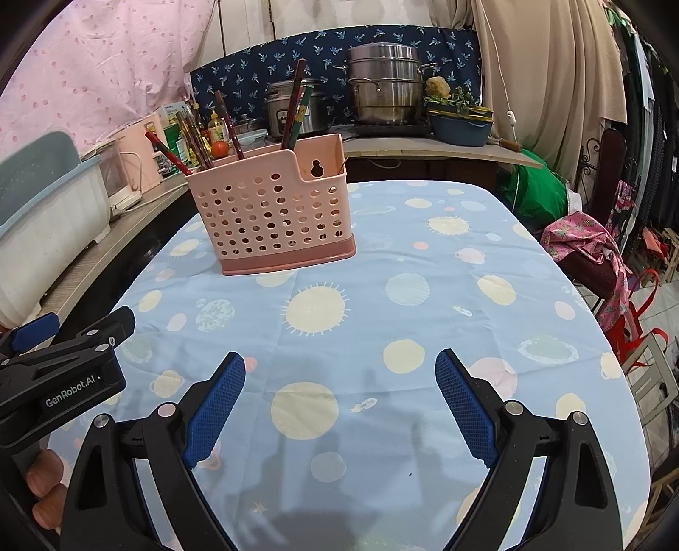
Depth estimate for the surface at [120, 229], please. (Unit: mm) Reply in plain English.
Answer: The depth of the surface at [120, 229] is 402 millimeters.
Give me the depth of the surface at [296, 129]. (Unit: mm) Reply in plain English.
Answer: The surface at [296, 129] has a depth from the camera of 223 millimeters.
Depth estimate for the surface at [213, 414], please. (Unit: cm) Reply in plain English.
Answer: The depth of the surface at [213, 414] is 7.8 centimeters.
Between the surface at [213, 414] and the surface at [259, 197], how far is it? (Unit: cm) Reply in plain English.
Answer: Between the surface at [259, 197] and the surface at [213, 414], the distance is 23.9 centimeters.
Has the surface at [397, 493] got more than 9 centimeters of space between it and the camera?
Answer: yes
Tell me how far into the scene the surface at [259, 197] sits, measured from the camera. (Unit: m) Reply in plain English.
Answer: In camera coordinates, the surface at [259, 197] has a depth of 0.265 meters.
